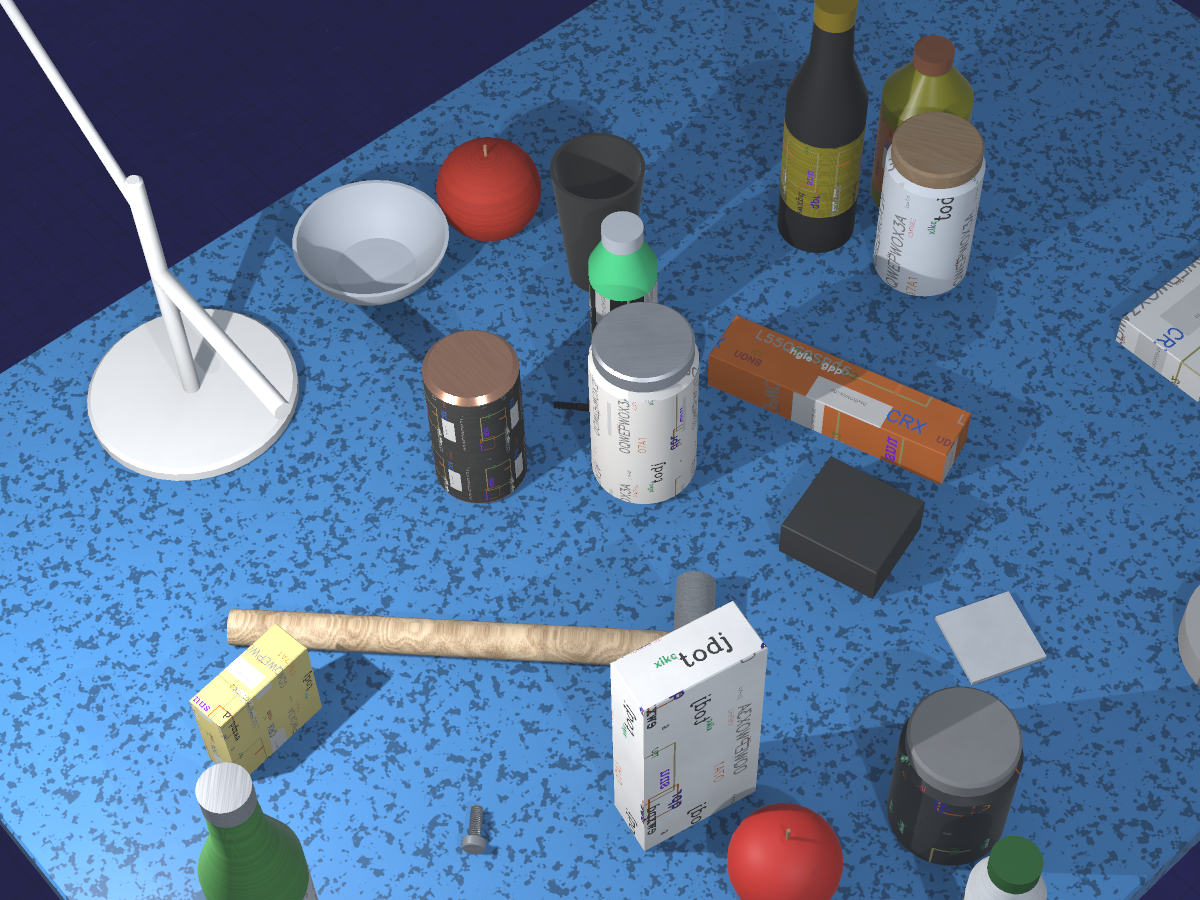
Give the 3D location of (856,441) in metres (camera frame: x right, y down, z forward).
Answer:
(0.185, -0.006, 1.521)

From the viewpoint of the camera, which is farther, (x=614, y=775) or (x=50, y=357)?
(x=50, y=357)

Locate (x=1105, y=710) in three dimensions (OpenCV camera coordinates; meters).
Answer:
(0.334, 0.172, 1.398)

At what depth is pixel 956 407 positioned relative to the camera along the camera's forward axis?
4.932ft

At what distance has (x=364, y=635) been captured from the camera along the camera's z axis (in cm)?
141.6

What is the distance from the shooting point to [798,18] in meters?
1.796

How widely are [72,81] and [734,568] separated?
179.9 cm

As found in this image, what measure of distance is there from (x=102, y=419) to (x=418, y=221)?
289mm

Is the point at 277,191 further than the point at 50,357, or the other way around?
the point at 277,191

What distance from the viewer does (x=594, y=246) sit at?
1568mm

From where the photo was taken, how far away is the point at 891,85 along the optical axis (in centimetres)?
158.6

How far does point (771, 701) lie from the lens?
140.7 cm

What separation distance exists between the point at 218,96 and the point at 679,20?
1.282m

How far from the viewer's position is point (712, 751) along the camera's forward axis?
128.7 centimetres

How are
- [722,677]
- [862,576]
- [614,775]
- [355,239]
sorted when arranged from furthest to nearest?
[355,239] > [862,576] > [614,775] > [722,677]

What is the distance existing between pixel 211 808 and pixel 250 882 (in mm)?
73

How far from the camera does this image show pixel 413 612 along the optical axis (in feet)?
4.769
